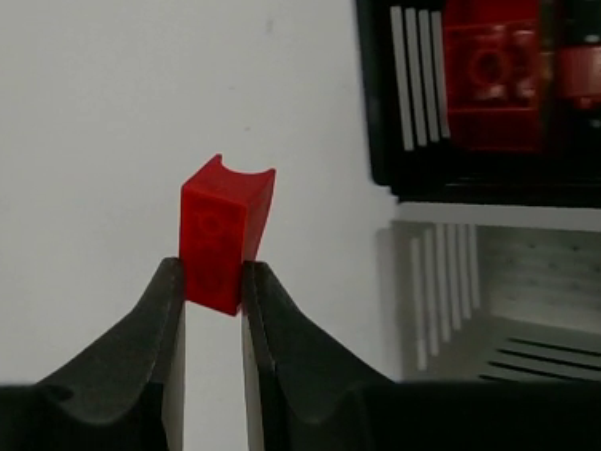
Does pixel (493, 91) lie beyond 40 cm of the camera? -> No.
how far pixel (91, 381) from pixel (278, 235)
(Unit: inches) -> Somewhere around 11.7 in.
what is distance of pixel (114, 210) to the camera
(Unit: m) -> 0.447 m or so.
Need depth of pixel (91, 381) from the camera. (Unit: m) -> 0.077 m.
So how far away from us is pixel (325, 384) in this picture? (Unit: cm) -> The camera is 7.8 cm from pixel (325, 384).
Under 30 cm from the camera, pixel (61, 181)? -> No.
